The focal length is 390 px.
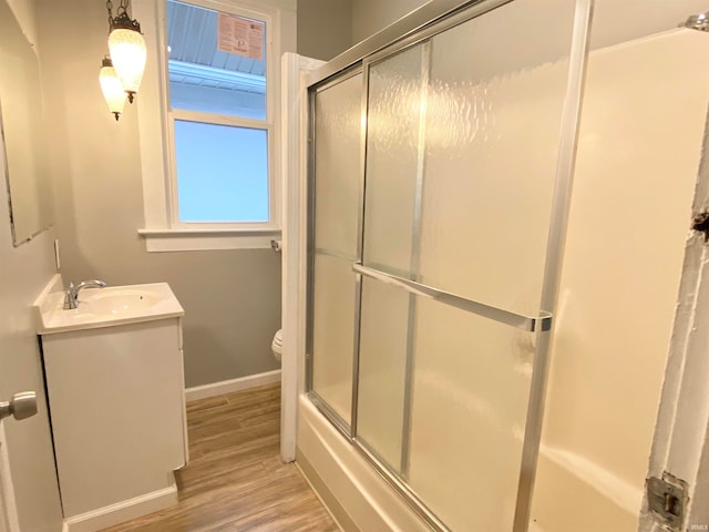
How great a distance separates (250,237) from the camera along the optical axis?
252 cm

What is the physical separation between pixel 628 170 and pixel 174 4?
2.39m

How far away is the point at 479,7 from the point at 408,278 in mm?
842

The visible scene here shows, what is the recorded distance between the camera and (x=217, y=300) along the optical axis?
98.0 inches

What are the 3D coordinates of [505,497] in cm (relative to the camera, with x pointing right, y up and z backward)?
(47, -72, -121)

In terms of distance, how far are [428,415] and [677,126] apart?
1.19 metres

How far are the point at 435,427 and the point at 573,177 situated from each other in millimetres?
1026

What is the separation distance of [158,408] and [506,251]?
149cm

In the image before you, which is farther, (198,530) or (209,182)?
(209,182)

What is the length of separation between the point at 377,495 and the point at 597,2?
1662 mm

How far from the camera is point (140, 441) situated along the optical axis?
161cm

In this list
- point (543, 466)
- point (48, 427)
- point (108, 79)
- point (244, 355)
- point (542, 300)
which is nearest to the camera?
point (542, 300)

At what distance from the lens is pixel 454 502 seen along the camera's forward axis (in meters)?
1.30

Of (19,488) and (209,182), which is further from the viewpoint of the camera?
(209,182)

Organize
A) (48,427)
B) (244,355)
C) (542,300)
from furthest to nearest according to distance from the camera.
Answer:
1. (244,355)
2. (48,427)
3. (542,300)

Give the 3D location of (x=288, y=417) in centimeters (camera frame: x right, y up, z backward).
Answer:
(-33, -76, -196)

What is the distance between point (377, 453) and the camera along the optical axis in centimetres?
151

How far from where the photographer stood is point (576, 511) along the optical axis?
3.43 feet

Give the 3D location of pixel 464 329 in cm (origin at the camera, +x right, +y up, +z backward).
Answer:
(38, -22, -135)

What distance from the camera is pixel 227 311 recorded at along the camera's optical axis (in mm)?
2531

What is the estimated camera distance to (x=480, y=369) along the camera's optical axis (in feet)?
4.25

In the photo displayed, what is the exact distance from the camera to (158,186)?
220cm

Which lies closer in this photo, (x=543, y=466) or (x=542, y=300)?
(x=542, y=300)
